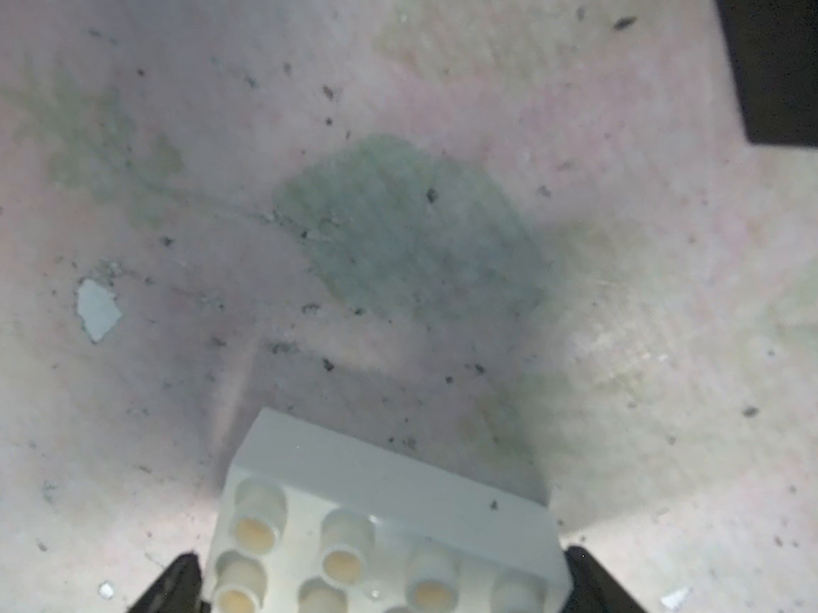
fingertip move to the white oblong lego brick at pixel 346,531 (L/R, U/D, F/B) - Left 0.005 m, up 0.016 m, back 0.005 m
